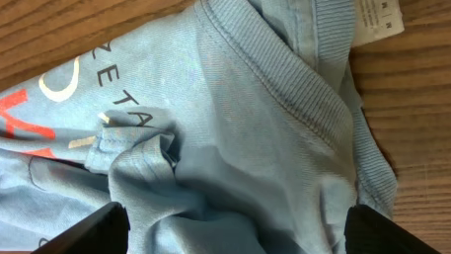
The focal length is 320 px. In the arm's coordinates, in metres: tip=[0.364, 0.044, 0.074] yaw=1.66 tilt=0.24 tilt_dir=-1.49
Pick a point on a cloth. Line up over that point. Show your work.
Cloth: pixel (195, 124)
Where the gripper would land: (263, 138)
Gap right in the picture ≈ -0.038 m
Gap up in the picture ≈ -0.007 m (as if seen from straight overhead; perspective puts the point's pixel above the landing spot)
Picture right, in the arm's axes = (cos(yaw), sin(yaw)) = (cos(1.66), sin(1.66)) = (-0.089, 0.996)
Picture up, in the arm's axes = (-sin(yaw), cos(yaw)) = (-0.996, -0.089)
Move = gap right · picture right + gap up · picture up = -0.038 · (-0.089, 0.996) + (-0.007) · (-0.996, -0.089) = (0.010, -0.037) m
New position = tip + move = (0.364, 0.044) + (0.010, -0.037) = (0.374, 0.007) m
Length of the move = √(0.010² + (-0.037)²) = 0.038 m
Lined up before moving (within 0.02 m)? 0.038 ≥ 0.02, so no
